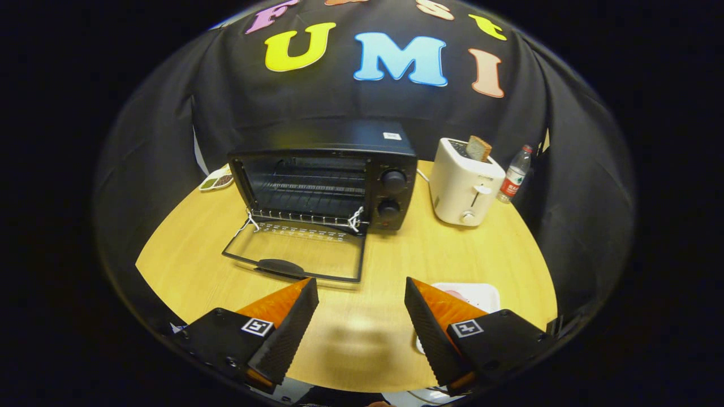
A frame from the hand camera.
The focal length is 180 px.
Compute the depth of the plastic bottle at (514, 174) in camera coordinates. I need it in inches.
Approx. 16.6 inches.
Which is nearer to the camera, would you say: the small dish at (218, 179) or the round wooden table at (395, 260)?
The round wooden table.
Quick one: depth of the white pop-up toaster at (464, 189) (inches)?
Approx. 12.0 inches.
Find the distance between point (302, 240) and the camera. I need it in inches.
Approx. 13.3 inches.
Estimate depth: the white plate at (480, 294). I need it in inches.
Approx. 9.6 inches.
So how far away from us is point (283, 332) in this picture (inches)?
Approx. 2.4 inches.
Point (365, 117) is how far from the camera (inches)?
Approx. 23.4 inches.
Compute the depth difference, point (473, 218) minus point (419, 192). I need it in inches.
Approx. -6.6 inches.
